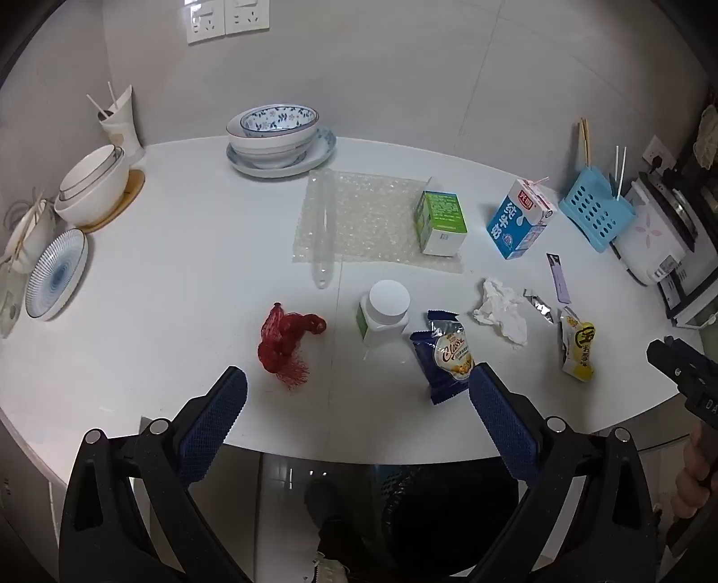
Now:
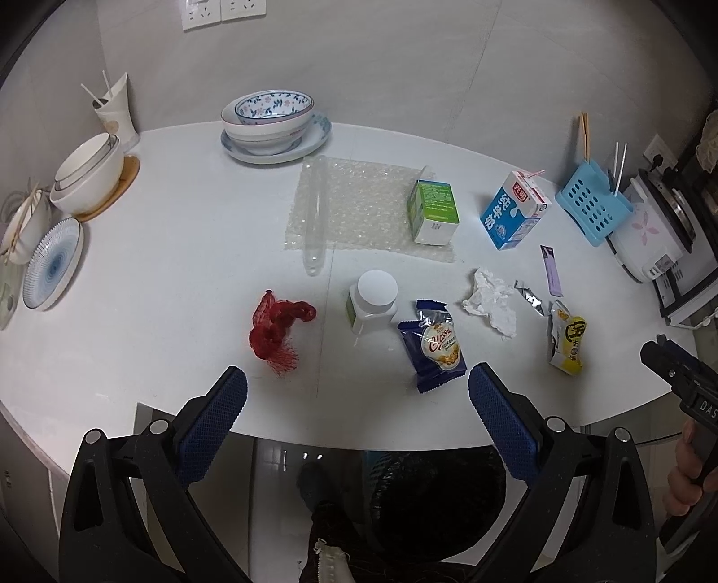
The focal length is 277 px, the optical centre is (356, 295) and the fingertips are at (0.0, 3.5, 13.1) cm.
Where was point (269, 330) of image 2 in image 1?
[279, 343]
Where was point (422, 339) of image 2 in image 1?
[434, 349]
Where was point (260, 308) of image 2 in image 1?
[268, 321]
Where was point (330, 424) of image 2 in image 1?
[341, 438]
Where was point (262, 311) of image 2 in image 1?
[271, 323]
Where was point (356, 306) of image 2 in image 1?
[367, 317]
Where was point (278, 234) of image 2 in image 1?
[286, 247]
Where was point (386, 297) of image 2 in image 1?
[398, 307]
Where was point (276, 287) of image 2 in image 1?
[285, 300]
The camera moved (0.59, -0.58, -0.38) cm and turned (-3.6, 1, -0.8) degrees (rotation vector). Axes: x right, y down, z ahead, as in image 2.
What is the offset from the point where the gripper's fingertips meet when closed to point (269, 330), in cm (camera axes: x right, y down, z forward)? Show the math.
Same point in image 1: (279, 343)
Lens distortion: small
Without the rotation = (279, 343) rotated by (3.6, -1, 0.8) degrees = (274, 324)
Parallax in y = 324 - 330 = -6 px, too small to triangulate
Estimated depth ≈ 26.1 cm
Right of the camera ≈ -8.5 cm
Down from the camera ≈ 3.5 cm
From the fingertips = (right, down, depth) - fingertips = (-8.5, 3.5, 26.1) - (0.0, 3.5, 13.1) = (-8.5, 0.0, 13.0) cm
Between the fingers? no
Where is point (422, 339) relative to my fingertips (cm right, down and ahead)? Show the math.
Same point in image 1: (434, 349)
Lens distortion: small
Without the rotation = (434, 349) rotated by (3.6, -1, 0.8) degrees = (427, 332)
Parallax in y = 332 - 339 = -7 px, too small to triangulate
Estimated depth ≈ 25.6 cm
Right of the camera ≈ 6.3 cm
Down from the camera ≈ 4.2 cm
From the fingertips = (right, down, depth) - fingertips = (6.3, 4.2, 25.6) - (0.0, 3.5, 13.1) = (6.3, 0.7, 12.5) cm
Between the fingers? no
